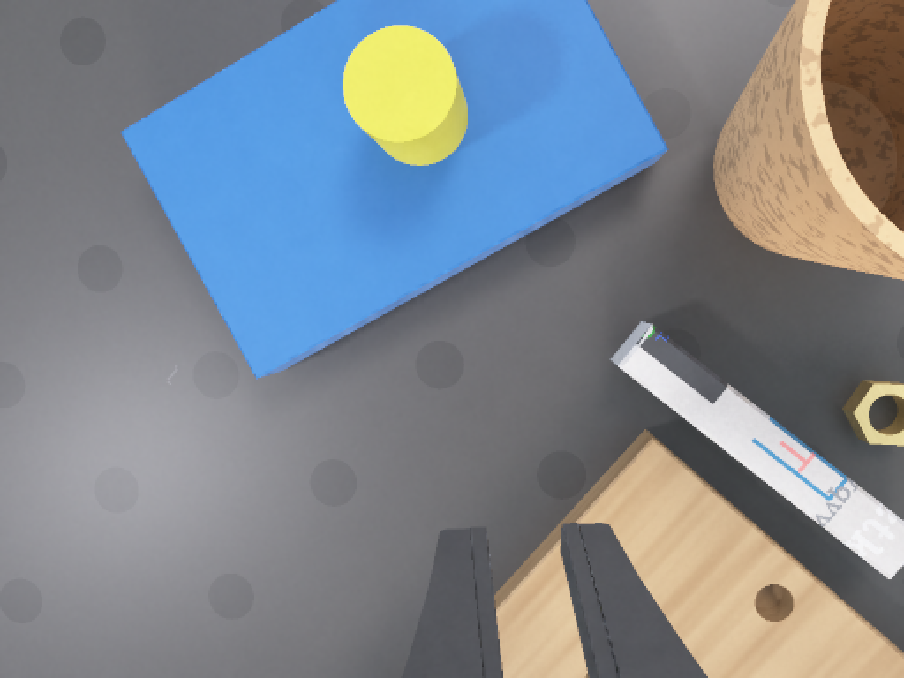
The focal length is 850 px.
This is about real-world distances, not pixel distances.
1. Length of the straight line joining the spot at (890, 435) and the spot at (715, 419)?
0.04 m.
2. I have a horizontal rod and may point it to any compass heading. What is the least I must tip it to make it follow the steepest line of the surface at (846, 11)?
85 degrees.
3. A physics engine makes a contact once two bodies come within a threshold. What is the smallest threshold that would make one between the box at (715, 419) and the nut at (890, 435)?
0.01 m.
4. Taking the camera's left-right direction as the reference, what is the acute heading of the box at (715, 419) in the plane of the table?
38 degrees.
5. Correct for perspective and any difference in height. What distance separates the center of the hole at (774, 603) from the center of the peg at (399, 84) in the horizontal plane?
0.12 m.
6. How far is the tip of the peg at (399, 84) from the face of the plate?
0.03 m.
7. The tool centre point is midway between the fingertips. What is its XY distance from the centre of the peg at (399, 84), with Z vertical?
0.07 m.
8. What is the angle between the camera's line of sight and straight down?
6 degrees.
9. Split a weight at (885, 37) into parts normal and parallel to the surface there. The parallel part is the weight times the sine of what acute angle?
84 degrees.
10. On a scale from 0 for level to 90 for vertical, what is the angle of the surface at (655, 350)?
0 degrees.
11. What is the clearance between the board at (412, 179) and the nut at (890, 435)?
0.07 m.
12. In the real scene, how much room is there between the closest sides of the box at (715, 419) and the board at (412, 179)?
0.03 m.
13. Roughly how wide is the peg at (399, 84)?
0.02 m.
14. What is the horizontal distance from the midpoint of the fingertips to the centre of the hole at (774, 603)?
0.06 m.
